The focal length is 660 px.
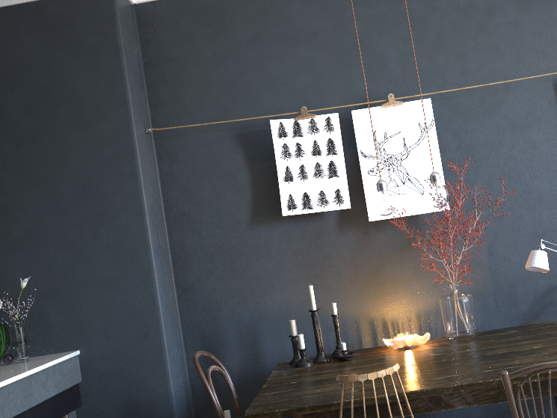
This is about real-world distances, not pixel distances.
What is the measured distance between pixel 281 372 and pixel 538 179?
1.82m

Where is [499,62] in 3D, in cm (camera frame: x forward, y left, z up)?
(378, -128, 85)

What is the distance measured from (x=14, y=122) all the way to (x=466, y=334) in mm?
2746

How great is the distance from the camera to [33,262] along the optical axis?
12.4ft

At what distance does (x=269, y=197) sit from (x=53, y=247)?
124 centimetres

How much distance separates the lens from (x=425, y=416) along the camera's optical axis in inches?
148

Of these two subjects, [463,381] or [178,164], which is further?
[178,164]

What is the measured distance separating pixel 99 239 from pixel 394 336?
5.62ft

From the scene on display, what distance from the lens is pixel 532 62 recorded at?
12.3 ft

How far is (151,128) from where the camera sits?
3.92 metres

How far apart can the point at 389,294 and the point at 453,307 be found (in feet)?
1.50

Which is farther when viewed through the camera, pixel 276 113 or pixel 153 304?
pixel 276 113

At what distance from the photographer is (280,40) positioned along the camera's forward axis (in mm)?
3949

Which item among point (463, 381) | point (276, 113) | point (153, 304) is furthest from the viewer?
point (276, 113)

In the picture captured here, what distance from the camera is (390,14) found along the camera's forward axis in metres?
3.87

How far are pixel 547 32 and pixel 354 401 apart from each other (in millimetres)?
2470

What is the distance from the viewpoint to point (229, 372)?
154 inches

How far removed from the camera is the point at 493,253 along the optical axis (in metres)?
3.74

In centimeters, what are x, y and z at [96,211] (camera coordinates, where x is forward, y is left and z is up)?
(374, 101, -2)

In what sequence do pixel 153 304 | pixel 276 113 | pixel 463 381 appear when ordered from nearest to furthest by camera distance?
pixel 463 381 → pixel 153 304 → pixel 276 113

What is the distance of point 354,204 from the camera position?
3857 millimetres

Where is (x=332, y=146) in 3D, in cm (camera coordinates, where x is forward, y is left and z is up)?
(379, -31, 36)

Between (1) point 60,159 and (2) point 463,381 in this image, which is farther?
(1) point 60,159
